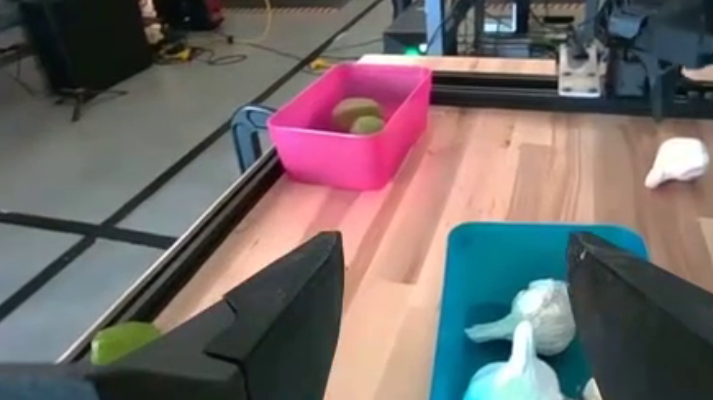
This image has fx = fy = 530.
### Would the test x < width / 2 evaluate to true for the garlic bulb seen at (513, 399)? Format: JSON
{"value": "no"}

### To drag the teal basket seen at (502, 254) away from the centre of the photo, which way should it be pulled, right or left? Format: JSON
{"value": "right"}

